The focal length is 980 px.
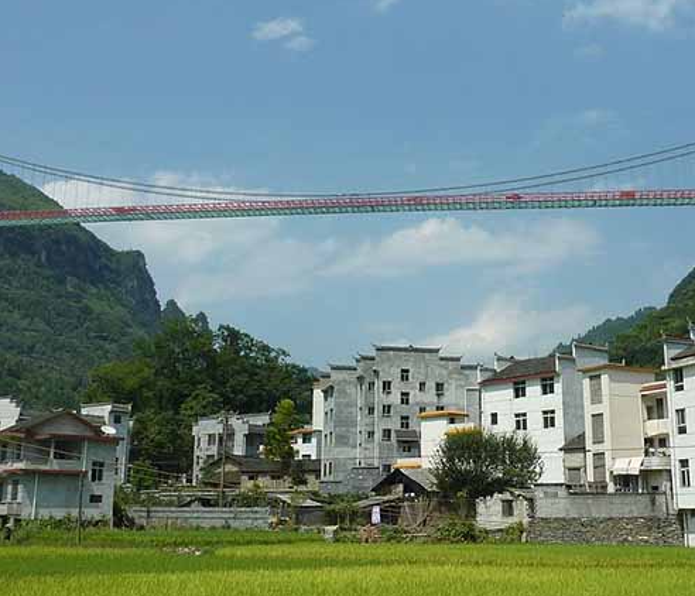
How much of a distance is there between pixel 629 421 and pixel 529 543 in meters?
14.1

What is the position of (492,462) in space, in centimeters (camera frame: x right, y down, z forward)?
(833, 947, 5640)

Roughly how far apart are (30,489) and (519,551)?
108ft

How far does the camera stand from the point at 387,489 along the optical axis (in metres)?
64.2

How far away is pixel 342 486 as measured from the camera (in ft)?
254

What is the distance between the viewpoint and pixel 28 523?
180ft

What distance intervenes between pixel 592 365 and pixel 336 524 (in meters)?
18.7

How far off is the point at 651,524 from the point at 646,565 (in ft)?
65.6

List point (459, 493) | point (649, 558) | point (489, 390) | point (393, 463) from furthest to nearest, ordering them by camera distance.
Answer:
point (393, 463) > point (489, 390) > point (459, 493) > point (649, 558)

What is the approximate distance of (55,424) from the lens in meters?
60.8

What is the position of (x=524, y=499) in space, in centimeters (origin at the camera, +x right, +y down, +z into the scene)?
(948, 1077, 5240)

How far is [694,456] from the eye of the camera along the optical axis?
49502mm

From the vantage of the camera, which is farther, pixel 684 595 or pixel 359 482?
pixel 359 482

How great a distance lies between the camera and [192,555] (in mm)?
35394

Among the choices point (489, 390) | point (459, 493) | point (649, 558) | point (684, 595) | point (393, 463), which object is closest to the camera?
point (684, 595)

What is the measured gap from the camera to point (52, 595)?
18.7m

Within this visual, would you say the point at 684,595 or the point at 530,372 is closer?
the point at 684,595

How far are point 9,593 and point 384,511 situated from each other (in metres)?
42.9

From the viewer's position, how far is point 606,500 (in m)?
50.0

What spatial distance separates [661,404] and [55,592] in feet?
155

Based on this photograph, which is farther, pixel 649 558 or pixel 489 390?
pixel 489 390

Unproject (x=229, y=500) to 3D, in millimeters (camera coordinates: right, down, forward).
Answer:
(-8279, 14289, 69929)

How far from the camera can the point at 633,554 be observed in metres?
36.9
